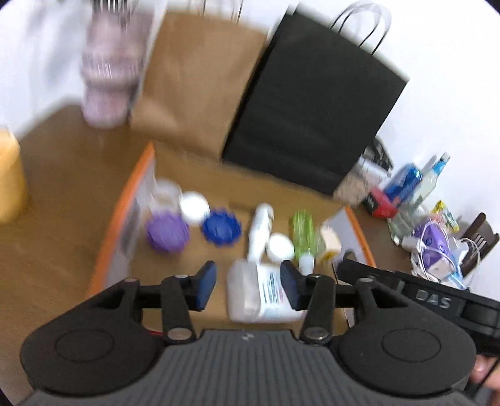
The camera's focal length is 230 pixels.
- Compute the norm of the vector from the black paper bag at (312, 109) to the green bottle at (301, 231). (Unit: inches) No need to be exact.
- 8 in
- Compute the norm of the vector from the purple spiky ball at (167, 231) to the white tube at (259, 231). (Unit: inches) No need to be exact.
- 5 in
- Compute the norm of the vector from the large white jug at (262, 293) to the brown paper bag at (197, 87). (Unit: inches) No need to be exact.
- 14 in
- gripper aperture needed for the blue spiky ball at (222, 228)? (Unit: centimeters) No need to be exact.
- 5 cm
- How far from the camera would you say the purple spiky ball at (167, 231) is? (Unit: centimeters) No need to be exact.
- 27 cm
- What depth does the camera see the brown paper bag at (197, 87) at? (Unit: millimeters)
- 383 mm
